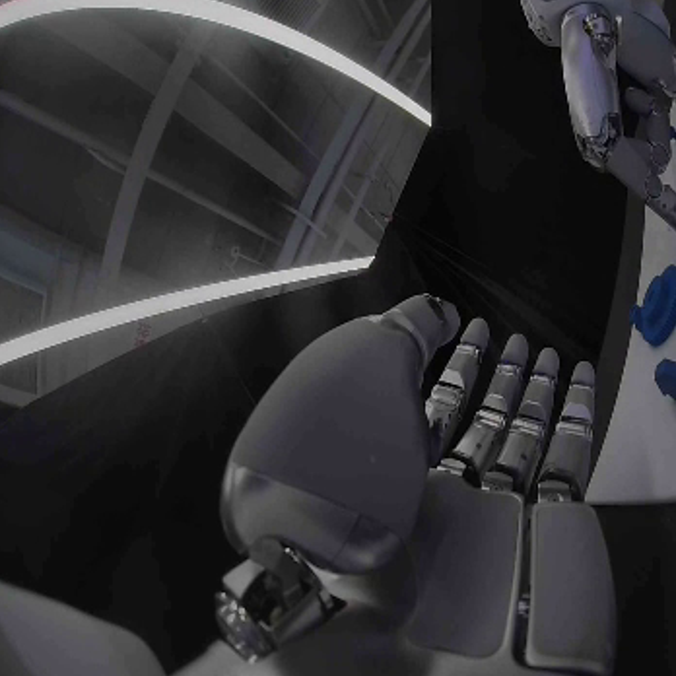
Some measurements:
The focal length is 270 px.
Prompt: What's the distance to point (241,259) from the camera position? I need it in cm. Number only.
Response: 227.2

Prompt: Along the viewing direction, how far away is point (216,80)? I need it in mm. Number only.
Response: 1458

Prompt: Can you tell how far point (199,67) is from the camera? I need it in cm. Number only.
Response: 132.4

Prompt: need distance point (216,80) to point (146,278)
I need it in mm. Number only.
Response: 1266

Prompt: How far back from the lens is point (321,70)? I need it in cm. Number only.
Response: 189.7

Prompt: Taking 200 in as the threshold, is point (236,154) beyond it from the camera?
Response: Nope

